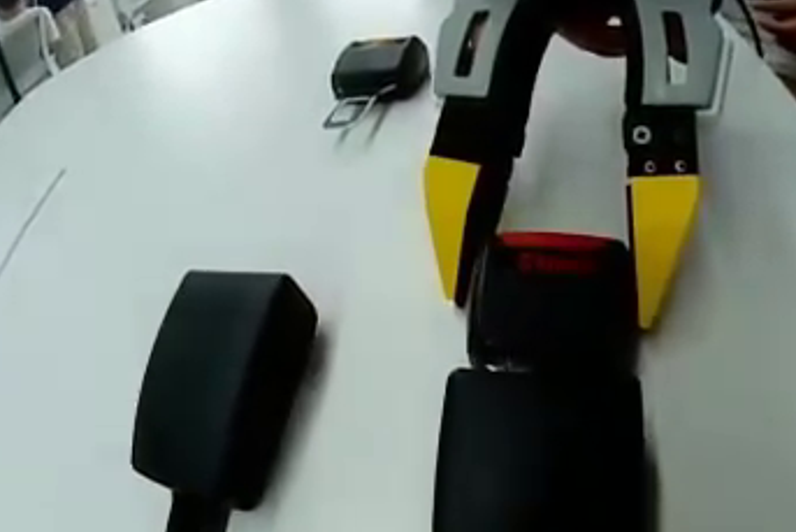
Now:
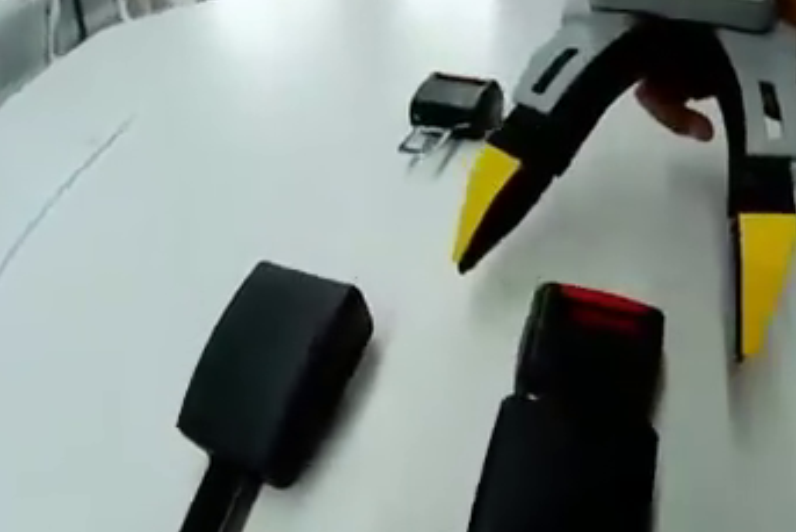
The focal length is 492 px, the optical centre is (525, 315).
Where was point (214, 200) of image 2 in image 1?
[150, 224]
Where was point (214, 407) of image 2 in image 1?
[163, 438]
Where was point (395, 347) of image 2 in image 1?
[346, 327]
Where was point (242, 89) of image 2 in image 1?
[168, 108]
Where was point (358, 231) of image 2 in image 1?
[294, 219]
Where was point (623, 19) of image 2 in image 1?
moved
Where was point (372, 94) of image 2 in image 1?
[295, 80]
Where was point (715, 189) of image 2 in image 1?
hidden
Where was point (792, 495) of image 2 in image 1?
out of view
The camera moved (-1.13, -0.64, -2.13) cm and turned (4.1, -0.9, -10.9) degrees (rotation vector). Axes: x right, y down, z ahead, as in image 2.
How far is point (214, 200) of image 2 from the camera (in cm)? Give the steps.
In image 1: (150, 224)
Lens distortion: too large to triangulate
Depth by eye: about 23.6 cm
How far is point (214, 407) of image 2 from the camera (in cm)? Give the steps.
In image 1: (163, 438)
Lens distortion: too large to triangulate
Depth by eye: about 13.8 cm
